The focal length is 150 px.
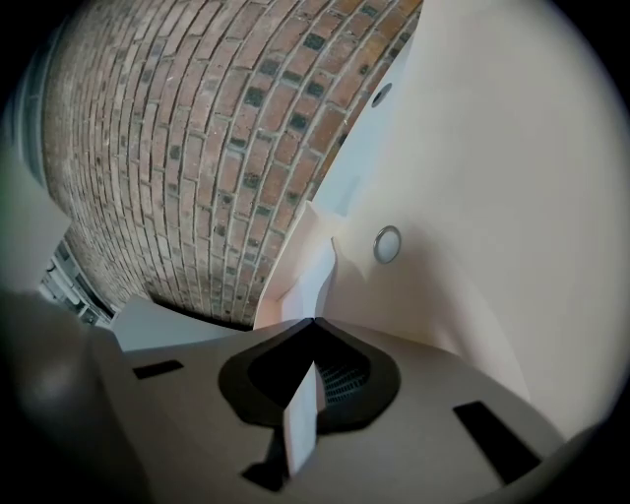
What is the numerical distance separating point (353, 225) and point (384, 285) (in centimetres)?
8.2

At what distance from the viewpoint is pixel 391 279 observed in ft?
0.310

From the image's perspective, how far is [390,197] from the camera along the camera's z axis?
11.8 centimetres

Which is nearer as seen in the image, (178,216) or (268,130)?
(268,130)

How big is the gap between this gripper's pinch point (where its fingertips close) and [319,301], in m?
0.074

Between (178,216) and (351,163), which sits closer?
(351,163)

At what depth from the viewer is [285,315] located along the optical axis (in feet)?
0.735

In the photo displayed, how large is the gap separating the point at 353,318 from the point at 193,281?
2.452 ft

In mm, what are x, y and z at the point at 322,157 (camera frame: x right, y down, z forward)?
(17, -225, 334)

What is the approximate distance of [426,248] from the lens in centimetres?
7.6

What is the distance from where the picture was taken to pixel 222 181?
1.115ft

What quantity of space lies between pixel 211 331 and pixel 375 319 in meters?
0.914

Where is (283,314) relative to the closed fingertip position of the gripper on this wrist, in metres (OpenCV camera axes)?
(-0.044, 0.054, 0.121)

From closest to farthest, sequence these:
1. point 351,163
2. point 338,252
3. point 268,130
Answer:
1. point 338,252
2. point 351,163
3. point 268,130

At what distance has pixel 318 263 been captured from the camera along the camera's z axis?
0.681ft

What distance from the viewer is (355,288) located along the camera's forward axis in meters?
0.126

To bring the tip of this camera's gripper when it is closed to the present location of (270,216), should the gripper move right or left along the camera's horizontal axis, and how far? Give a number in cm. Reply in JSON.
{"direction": "left", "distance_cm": 12.5}

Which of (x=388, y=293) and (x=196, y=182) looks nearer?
(x=388, y=293)

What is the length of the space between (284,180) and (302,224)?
0.806 ft

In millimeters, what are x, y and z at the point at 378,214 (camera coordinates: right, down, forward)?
(57, -32, 128)

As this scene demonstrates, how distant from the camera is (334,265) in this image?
6.82 inches

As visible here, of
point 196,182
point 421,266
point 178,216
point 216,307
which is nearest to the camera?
point 421,266

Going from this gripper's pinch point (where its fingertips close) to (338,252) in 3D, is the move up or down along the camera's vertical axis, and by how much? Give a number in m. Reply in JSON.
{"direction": "up", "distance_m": 0.049}

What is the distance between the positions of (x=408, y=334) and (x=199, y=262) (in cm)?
67.0

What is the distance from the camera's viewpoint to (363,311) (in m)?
0.109

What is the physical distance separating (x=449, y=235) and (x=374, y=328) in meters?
0.076

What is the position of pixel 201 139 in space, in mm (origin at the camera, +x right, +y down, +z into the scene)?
(-282, -271, 263)
